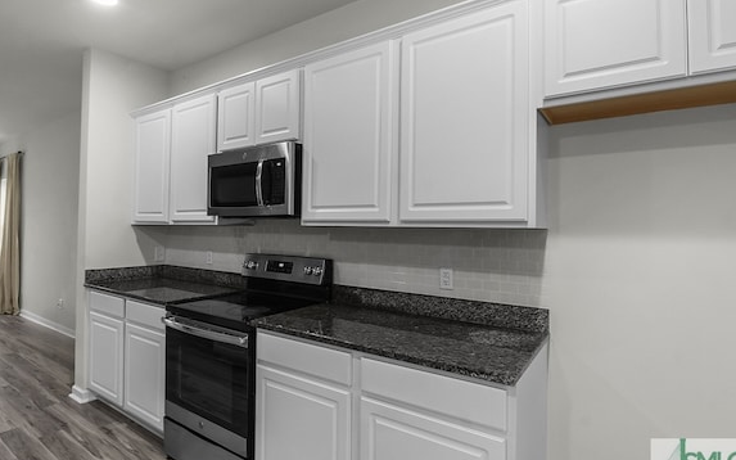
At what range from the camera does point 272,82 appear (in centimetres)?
247

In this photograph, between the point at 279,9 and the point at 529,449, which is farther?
the point at 279,9

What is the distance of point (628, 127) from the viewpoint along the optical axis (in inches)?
67.9

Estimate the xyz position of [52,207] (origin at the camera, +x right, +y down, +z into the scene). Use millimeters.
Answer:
(-4182, -295, 5603)

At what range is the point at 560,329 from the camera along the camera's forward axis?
1863mm

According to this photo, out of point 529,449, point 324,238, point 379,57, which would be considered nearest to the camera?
point 529,449

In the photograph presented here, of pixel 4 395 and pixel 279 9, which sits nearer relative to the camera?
pixel 279 9

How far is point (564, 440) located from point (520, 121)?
138cm

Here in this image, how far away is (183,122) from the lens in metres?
3.06

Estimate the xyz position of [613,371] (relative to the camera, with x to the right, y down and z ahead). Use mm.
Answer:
(1016, 589, 1749)

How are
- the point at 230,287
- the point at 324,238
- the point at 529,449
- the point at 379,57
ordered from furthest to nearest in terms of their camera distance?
the point at 230,287, the point at 324,238, the point at 379,57, the point at 529,449

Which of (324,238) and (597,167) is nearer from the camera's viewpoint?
(597,167)

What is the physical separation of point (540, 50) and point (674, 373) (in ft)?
4.40

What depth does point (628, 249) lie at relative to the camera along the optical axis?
172 cm

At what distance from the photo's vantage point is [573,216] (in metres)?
1.84

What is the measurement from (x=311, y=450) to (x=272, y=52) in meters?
2.57

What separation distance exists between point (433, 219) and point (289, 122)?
105 centimetres

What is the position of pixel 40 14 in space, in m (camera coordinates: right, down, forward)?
(-2.15, -1.41, 2.80)

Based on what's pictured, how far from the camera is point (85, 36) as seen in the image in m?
3.12

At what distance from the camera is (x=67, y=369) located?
4.01m

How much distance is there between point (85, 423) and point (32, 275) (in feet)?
14.6

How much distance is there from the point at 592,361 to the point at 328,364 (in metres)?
1.12

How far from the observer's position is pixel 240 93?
2662 mm
